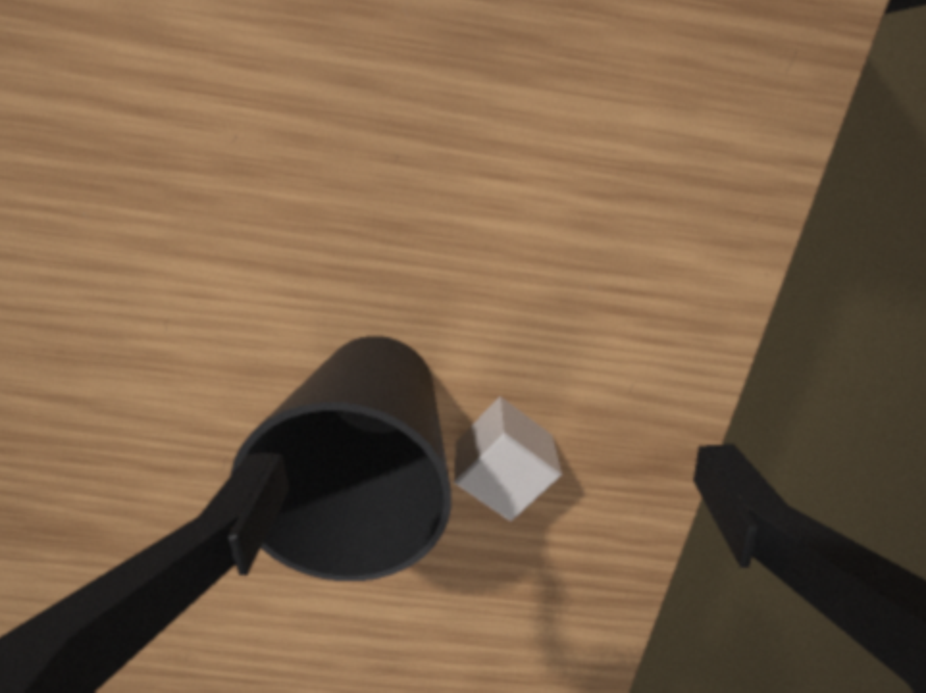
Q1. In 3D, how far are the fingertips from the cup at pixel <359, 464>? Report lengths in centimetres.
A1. 15.5

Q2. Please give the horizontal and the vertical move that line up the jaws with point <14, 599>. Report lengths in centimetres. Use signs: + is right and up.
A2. (-28.7, -20.7)

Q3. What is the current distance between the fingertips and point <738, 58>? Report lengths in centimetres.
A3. 20.4

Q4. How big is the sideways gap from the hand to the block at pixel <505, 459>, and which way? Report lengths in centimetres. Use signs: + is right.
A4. +1.0

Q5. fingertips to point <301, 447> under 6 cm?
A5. nope

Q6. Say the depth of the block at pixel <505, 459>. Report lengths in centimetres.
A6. 25.5

